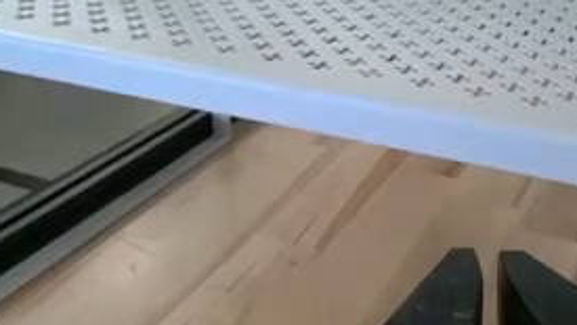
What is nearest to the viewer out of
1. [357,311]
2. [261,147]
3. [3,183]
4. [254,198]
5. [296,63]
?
[296,63]

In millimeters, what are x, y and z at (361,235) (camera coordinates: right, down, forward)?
(44, 43, 396)

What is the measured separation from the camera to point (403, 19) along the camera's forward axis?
0.244 m

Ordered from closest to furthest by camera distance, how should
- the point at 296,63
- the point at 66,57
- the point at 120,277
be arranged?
the point at 296,63 → the point at 66,57 → the point at 120,277

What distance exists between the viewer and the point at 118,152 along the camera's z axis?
47.5 cm

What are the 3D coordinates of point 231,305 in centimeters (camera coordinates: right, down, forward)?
(-2.6, 7.1, 35.0)

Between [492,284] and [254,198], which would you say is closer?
[492,284]

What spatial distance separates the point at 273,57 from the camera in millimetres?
211

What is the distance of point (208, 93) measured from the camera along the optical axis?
203 millimetres

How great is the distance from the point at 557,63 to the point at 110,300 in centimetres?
25.3

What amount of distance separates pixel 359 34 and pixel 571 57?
0.070 metres

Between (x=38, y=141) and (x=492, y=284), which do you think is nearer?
(x=492, y=284)

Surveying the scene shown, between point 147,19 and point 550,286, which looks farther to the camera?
point 147,19

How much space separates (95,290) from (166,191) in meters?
0.102

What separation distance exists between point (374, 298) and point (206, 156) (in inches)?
7.76

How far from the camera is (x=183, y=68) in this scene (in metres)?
0.206

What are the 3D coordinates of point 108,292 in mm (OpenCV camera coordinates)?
(-88, 66, 367)

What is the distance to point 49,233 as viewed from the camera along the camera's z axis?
1.344 feet

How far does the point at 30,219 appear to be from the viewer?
1.324 feet

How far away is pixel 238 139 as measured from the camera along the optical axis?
519mm

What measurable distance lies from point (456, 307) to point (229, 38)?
0.539 ft

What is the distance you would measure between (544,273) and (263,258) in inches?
11.85

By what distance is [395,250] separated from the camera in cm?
38.0
